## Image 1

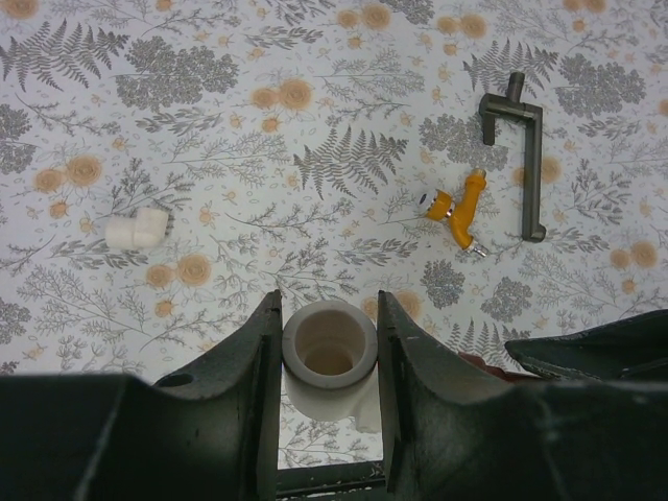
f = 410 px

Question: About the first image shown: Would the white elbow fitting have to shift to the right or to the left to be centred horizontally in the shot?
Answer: Right

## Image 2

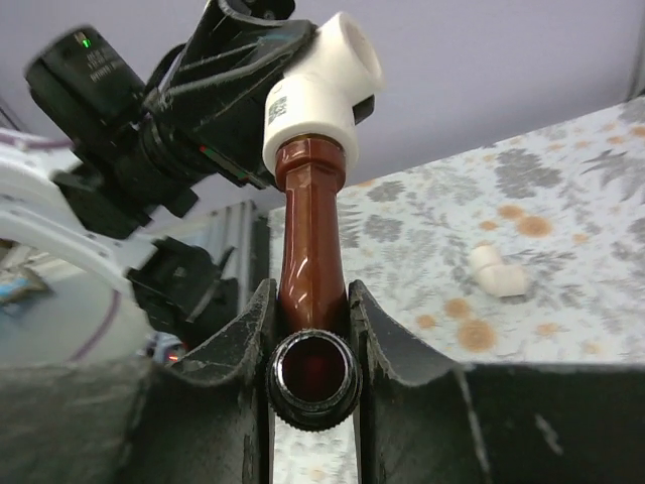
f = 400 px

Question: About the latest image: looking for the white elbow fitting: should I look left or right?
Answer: Right

